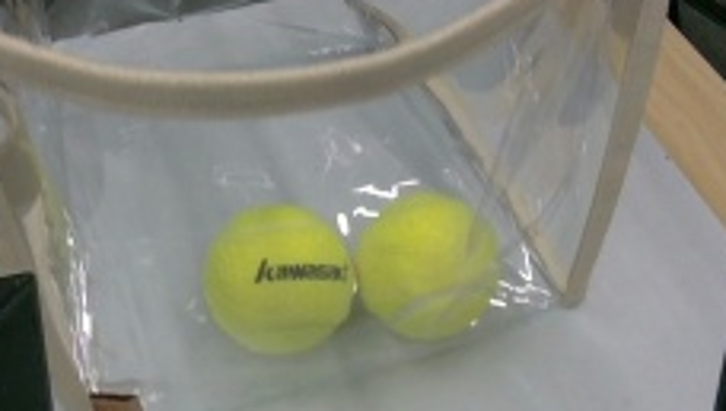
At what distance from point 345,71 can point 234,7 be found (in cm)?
34.3

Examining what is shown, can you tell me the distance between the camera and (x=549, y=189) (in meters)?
0.392

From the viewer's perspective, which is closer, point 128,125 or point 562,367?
point 562,367

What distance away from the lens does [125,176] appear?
380 mm

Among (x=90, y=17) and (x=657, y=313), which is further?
(x=90, y=17)

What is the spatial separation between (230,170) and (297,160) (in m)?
0.038

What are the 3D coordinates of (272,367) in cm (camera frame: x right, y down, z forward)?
(-4.3, 7.7, 32.0)

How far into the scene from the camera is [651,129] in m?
0.461

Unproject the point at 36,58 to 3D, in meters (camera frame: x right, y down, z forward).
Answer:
(-0.061, -0.027, 0.128)

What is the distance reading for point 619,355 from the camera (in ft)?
1.119

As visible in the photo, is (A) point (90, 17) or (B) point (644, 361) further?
(A) point (90, 17)

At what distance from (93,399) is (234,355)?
0.278ft

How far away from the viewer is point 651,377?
33.6cm

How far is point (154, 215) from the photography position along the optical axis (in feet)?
1.204

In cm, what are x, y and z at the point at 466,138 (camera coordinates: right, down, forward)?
(6.0, -3.9, 41.5)

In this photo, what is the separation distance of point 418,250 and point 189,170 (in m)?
0.158

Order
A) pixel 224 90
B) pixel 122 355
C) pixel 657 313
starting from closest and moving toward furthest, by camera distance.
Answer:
pixel 224 90 < pixel 122 355 < pixel 657 313

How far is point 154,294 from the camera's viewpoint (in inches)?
13.32

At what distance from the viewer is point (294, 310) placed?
0.285m

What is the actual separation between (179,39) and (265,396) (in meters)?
0.240

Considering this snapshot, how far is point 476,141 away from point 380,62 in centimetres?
27.8

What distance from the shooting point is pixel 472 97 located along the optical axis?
17.08 inches

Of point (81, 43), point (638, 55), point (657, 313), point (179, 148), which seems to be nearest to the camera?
point (638, 55)
